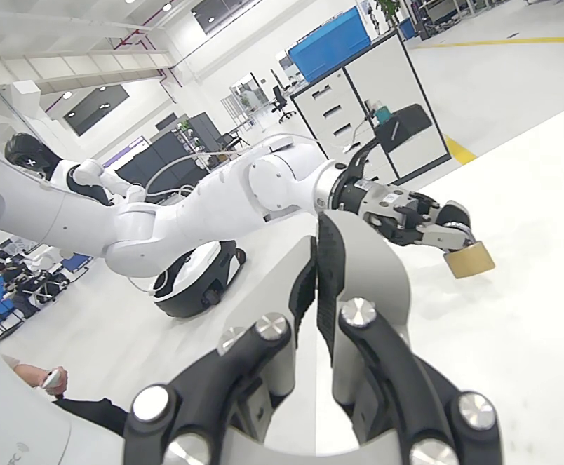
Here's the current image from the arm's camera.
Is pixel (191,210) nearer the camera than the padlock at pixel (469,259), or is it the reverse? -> the padlock at pixel (469,259)
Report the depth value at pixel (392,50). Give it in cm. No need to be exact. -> 193 cm
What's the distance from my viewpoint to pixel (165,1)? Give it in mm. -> 6410 mm
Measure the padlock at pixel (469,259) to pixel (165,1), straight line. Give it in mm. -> 7905 mm
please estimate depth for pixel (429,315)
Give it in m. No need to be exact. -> 0.40 m
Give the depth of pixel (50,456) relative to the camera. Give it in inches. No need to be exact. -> 13 in
